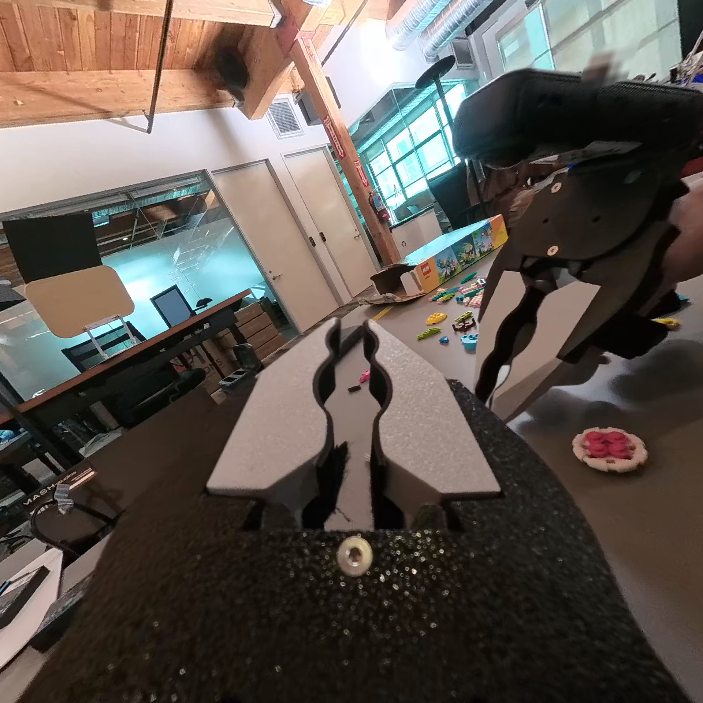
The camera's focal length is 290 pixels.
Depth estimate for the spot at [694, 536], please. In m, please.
0.112 meters

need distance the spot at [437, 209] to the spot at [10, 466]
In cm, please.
540.2 centimeters

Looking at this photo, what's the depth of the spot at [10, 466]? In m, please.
1.329 meters

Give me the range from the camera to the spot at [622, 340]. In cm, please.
16.1 centimeters

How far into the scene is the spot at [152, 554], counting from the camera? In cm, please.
5.3 centimeters

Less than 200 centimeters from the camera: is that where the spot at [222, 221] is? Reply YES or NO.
NO

